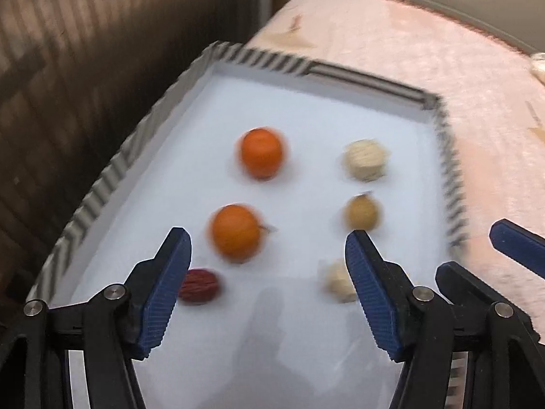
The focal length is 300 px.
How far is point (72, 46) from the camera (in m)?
0.239
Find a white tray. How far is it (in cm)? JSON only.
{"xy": [271, 100], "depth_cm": 26.4}
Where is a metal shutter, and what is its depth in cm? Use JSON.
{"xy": [29, 65], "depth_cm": 19.5}
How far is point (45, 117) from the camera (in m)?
0.233
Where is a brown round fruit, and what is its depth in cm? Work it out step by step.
Pixel: (362, 212)
Edge pixels: (343, 212), (380, 212)
Apparent span = 380 - 343 = 37 px
Actual span ≈ 2.3 cm
Depth = focal length × actual span / apparent span = 300 × 2.3 / 37 = 18.6 cm
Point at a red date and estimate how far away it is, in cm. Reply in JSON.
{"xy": [200, 285], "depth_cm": 14.5}
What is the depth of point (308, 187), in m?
0.207
